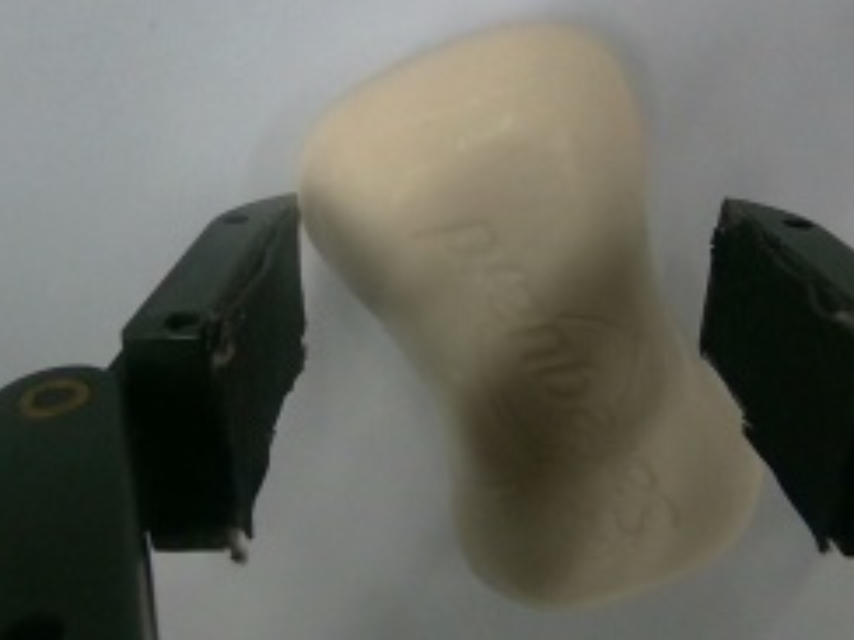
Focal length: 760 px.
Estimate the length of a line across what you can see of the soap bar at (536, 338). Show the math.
Actual size ~ 8.5 cm
Opposite edges: (428, 56), (632, 588)
Size in the image = sqrt((632 - 428)**2 + (588 - 56)**2) = 570 px
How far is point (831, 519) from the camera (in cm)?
7.4
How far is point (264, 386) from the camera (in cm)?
8.3
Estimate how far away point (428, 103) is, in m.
0.102
